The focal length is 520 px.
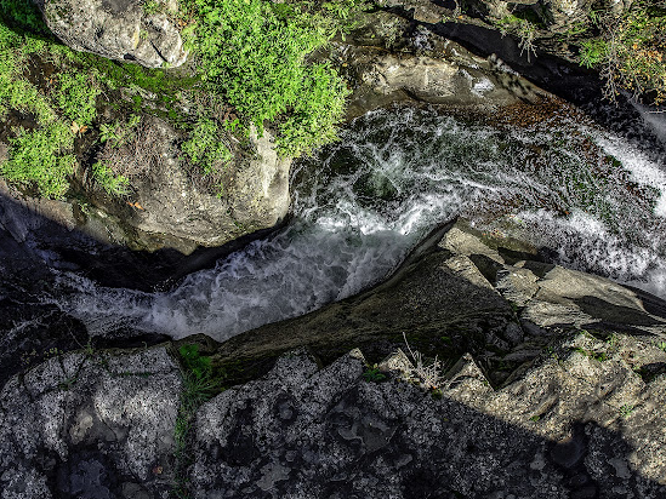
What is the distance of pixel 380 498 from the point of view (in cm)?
498

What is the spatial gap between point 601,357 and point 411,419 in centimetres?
200

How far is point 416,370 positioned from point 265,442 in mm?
1709

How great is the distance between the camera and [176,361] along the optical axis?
6.08m

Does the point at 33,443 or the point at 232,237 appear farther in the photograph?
the point at 232,237

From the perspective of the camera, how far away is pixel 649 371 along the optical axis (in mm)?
5092

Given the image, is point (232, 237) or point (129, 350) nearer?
point (129, 350)

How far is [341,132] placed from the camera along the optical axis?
9.44 m

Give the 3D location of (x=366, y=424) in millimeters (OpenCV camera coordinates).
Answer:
(342, 1740, 5115)

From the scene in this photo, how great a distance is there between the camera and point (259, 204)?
871 cm

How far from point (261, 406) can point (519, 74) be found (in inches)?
278

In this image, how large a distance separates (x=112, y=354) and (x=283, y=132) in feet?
13.9

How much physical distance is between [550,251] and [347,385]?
5.61 metres

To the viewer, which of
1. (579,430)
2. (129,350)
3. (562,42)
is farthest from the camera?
(562,42)

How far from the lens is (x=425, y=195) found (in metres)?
9.48

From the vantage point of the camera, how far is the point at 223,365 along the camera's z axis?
625cm

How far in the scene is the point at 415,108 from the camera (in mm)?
9401

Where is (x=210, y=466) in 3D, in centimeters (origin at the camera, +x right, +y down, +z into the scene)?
(-125, 223, 534)

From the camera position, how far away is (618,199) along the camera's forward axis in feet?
29.9

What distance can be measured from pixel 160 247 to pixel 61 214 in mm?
1666

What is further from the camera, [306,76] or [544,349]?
[306,76]

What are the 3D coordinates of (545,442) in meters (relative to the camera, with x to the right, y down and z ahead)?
(2.04, 1.86, 4.88)

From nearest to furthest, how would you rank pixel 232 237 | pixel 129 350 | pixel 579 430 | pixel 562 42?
pixel 579 430 → pixel 129 350 → pixel 562 42 → pixel 232 237
